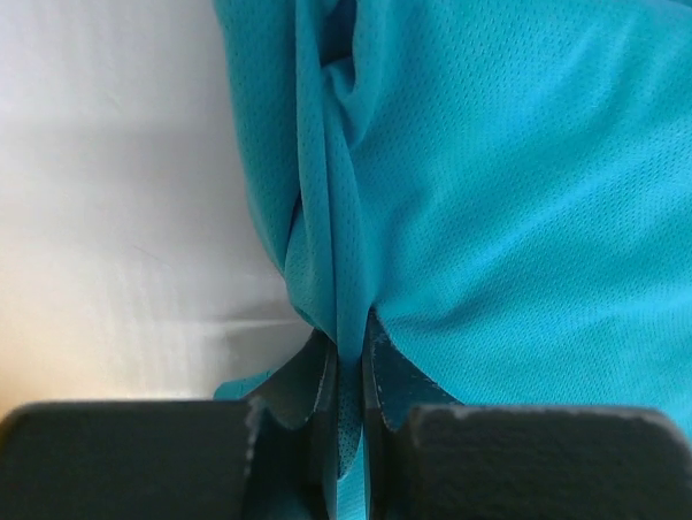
The camera sees the point at (387,298) at a depth of fourteen centimetres.
In the comparison between the point at (317,101) and the point at (443,444), the closer to the camera is the point at (443,444).
The 3D distance between the point at (422,360) and the point at (450,109) comes to eight centimetres.
Looking through the camera, the point at (450,109) is about eleven centimetres away.
